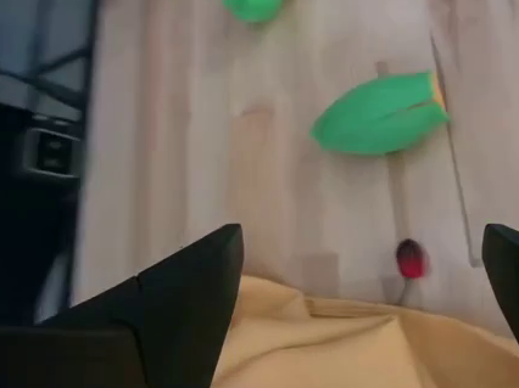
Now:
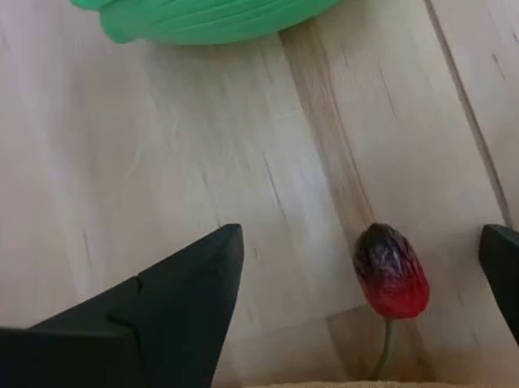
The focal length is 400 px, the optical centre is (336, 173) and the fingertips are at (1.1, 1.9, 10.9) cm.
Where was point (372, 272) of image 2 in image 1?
[401, 257]
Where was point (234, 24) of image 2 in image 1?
[368, 146]
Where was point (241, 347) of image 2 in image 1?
[344, 285]
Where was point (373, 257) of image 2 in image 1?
[403, 251]
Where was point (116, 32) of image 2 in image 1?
[322, 145]
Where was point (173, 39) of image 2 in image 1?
[344, 153]
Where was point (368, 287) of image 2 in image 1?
[400, 264]
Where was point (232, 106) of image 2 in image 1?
[360, 181]
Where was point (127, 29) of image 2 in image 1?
[328, 147]
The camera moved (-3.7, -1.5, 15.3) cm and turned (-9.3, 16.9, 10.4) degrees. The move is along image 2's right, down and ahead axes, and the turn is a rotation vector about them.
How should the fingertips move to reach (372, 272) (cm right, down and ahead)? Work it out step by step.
Match in image 1: (401, 257)
Lens distortion: small
Corrected for the turn = (401, 257) rotated by (9.3, -16.9, -10.4) degrees = (290, 188)
Disparity in y = 188 - 272 = -84 px
Pixels from centre = 188 - 173 = 15 px
Depth = (focal length × move down - pixels from centre × move ahead) / disparity = (400 × (-1.5) - 15 × 15.3) / (-84) = (-600 - 229.5) / (-84) = -829.5 / (-84) = 9.9 cm
Right of the camera = (x - centre x) × depth / focal length = (372 - 336) × 9.9 / 400 = 0.9 cm
Down from the camera = (y - centre y) × depth / focal length = (272 - 173) × 9.9 / 400 = 2.5 cm
Offset = (right, down, depth) - fingertips = (0.9, 2.5, 9.9) - (1.1, 1.9, 10.9) = (-0.2, 0.6, -1.0) cm
Between the fingers? yes
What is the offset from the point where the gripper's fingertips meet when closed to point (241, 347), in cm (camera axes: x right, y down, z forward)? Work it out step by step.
Match in image 1: (344, 285)
Lens distortion: small
Corrected for the turn = (344, 285) rotated by (9.3, -16.9, -10.4) degrees = (240, 227)
Disparity in y = 227 - 347 = -120 px
Pixels from centre = 227 - 173 = 54 px
Depth = (focal length × move down - pixels from centre × move ahead) / disparity = (400 × (-1.5) - 54 × 15.3) / (-120) = (-600 - 826.2) / (-120) = -1426.2 / (-120) = 11.9 cm
Right of the camera = (x - centre x) × depth / focal length = (241 - 336) × 11.9 / 400 = -2.8 cm
Down from the camera = (y - centre y) × depth / focal length = (347 - 173) × 11.9 / 400 = 5.2 cm
Offset = (right, down, depth) - fingertips = (-2.8, 5.2, 11.9) - (1.1, 1.9, 10.9) = (-3.9, 3.3, 1.0) cm
Between the fingers? no
